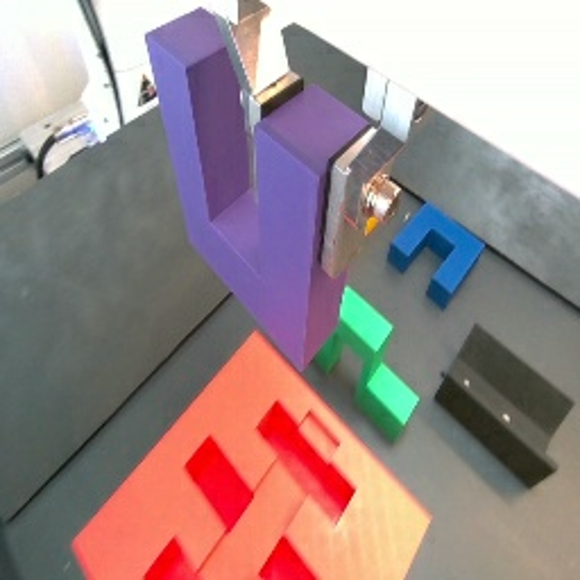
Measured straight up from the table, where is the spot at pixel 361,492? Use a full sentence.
Measured up from the table, the spot at pixel 361,492 is at 5.3 cm.

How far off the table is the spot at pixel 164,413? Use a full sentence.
The spot at pixel 164,413 is 0.0 cm above the table.

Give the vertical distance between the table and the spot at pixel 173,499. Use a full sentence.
The spot at pixel 173,499 is 5.4 cm above the table.

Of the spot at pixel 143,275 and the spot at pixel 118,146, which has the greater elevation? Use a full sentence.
Of the spot at pixel 143,275 and the spot at pixel 118,146, the spot at pixel 118,146 is higher.

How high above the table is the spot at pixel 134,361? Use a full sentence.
Relative to the table, the height of the spot at pixel 134,361 is 2.5 cm.

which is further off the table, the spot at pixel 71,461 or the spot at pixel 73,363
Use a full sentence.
Of the spot at pixel 71,461 and the spot at pixel 73,363, the spot at pixel 73,363 is higher.

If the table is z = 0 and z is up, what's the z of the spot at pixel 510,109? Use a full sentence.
Relative to the table, the height of the spot at pixel 510,109 is 36.8 cm.

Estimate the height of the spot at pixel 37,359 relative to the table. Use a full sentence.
Relative to the table, the height of the spot at pixel 37,359 is 7.3 cm.

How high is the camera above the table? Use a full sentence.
The lens's height over the table is 40.2 cm.

